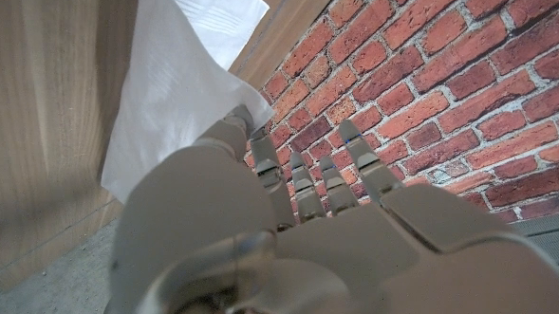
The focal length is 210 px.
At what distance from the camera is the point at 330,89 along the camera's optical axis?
68.8cm

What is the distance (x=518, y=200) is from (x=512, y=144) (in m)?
0.17

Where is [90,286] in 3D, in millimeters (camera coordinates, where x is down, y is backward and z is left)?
(358, -625, 569)

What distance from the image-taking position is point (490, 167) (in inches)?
23.86

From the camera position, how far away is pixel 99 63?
0.707 feet

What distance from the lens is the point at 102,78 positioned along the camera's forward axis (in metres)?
0.23

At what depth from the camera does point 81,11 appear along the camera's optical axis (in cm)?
16.9

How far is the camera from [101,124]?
0.29 meters

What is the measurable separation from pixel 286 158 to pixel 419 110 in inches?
18.87

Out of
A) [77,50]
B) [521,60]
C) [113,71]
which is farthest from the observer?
[521,60]

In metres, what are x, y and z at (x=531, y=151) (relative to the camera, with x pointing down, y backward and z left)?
(-0.013, -0.553, -0.662)

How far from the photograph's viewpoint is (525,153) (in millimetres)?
559

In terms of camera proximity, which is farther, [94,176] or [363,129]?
[363,129]

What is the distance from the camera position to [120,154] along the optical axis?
1.143ft

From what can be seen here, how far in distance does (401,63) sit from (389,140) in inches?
8.30

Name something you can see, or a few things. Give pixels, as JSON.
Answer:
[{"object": "handkerchief", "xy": [171, 94]}]

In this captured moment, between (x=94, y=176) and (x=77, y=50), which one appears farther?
(x=94, y=176)

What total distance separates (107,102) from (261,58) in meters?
0.38
